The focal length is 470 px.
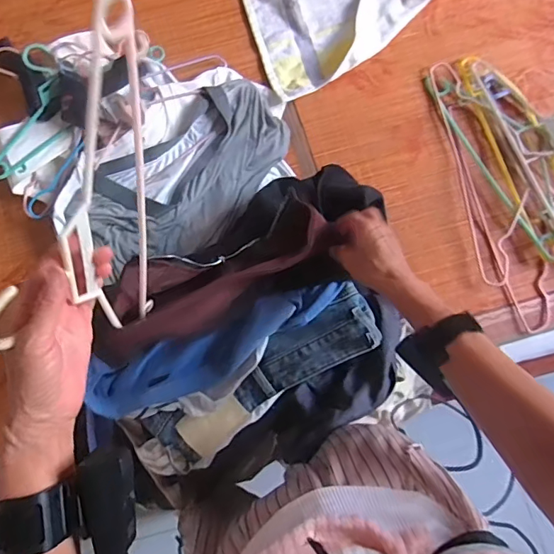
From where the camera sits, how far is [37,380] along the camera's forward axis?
310 mm

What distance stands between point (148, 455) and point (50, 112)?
57.2 centimetres

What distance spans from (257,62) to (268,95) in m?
0.067

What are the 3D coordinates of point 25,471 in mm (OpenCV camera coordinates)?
(-170, 129, 313)

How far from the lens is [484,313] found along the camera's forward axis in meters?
0.808

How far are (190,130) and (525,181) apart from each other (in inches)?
22.10

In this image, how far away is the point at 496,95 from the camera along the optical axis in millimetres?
848

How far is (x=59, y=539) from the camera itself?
313 mm

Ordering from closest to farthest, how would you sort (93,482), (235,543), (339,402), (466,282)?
(93,482), (235,543), (339,402), (466,282)

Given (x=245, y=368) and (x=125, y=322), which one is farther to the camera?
(x=245, y=368)

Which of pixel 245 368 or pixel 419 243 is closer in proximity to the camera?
pixel 245 368

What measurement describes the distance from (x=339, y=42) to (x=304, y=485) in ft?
2.412

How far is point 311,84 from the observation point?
813mm

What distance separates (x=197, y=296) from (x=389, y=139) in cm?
50.1

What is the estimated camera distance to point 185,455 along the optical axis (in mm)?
638

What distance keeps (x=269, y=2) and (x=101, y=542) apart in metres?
0.864

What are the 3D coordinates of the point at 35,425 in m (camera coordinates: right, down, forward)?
(-0.167, 0.101, 0.317)

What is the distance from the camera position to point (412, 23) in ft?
2.856

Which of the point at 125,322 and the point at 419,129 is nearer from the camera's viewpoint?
the point at 125,322

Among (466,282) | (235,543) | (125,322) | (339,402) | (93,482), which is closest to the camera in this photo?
(93,482)

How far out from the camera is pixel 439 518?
397mm

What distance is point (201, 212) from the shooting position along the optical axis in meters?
0.749

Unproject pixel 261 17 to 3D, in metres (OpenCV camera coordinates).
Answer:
(-0.032, -0.491, 0.838)
